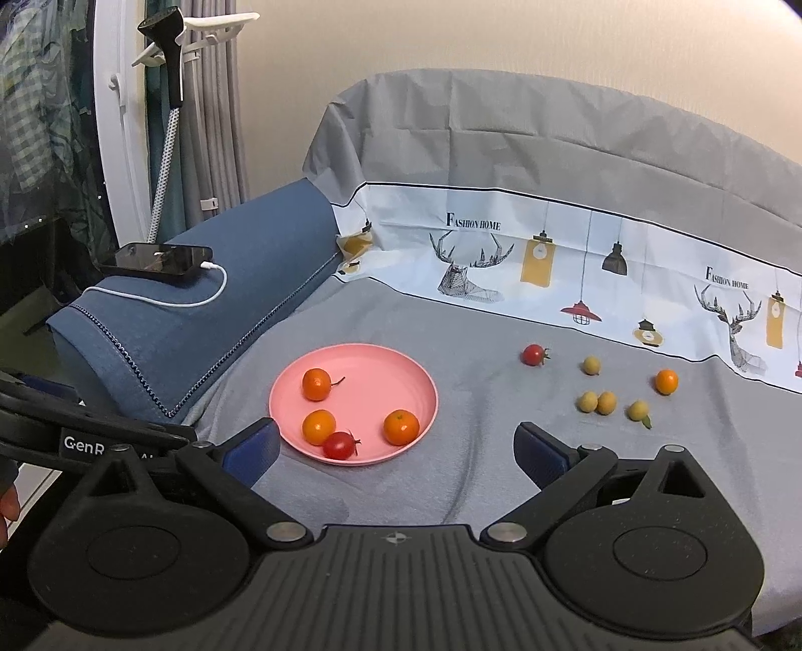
Would a coin placed midway between the cherry tomato seen at (340, 445) and the black phone seen at (156, 261) be on the right of the black phone seen at (156, 261) in the photo? Format: JSON

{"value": "yes"}

Which half of the frame is the better place to drop a tool that must not touch the part of the blue cushion seen at (200, 320), left or right? Format: JSON

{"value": "right"}

